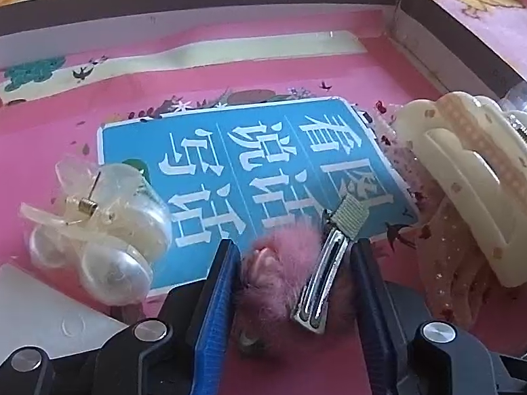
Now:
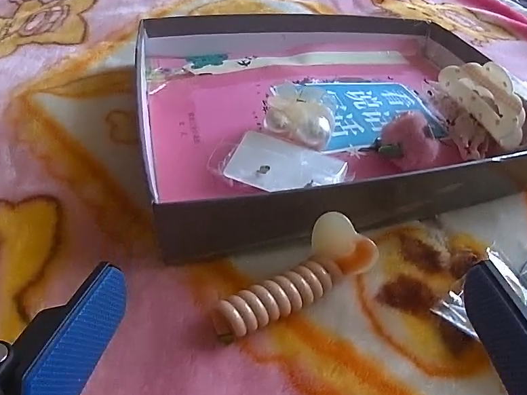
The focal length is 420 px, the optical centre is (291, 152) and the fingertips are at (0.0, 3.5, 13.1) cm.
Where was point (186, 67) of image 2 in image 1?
out of view
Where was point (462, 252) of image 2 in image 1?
out of view
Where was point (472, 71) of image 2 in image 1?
[459, 116]
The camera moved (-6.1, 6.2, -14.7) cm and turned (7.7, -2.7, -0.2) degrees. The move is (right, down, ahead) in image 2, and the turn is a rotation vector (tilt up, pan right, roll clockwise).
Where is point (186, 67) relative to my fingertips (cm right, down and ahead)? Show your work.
In image 1: out of view, so can't triangulate
Estimated depth ≈ 34.2 cm
Right of the camera ≈ -8.9 cm
Down from the camera ≈ -7.2 cm
From the fingertips = (right, down, depth) − fingertips = (-8.9, -7.2, 34.2) − (0.0, 3.5, 13.1) = (-8.9, -10.7, 21.1) cm
Between the fingers? no
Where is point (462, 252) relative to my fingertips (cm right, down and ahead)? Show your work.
In image 1: out of view, so can't triangulate
Estimated depth ≈ 21.2 cm
Right of the camera ≈ 9.4 cm
Down from the camera ≈ 5.5 cm
From the fingertips = (right, down, depth) − fingertips = (9.4, 5.5, 21.2) − (0.0, 3.5, 13.1) = (9.4, 2.0, 8.1) cm
Between the fingers? no
